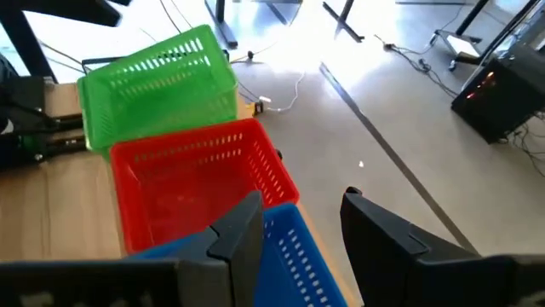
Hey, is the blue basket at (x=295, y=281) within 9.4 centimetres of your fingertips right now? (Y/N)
N.
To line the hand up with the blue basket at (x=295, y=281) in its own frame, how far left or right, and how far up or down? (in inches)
Right: 0.2 inches, down: 6.1 inches.
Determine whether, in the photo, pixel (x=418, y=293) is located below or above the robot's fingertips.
Below.
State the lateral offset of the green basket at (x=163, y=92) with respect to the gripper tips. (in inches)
Left: 6.8 inches.
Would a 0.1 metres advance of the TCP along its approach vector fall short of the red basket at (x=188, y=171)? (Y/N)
Y.
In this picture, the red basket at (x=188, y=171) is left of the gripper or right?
Left.
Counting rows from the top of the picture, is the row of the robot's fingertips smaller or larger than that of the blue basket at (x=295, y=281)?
Smaller.
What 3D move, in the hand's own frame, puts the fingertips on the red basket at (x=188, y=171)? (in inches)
Left: 4.8 inches, down: 3.3 inches, forward: 8.4 inches.
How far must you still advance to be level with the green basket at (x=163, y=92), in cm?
29.1 centimetres.
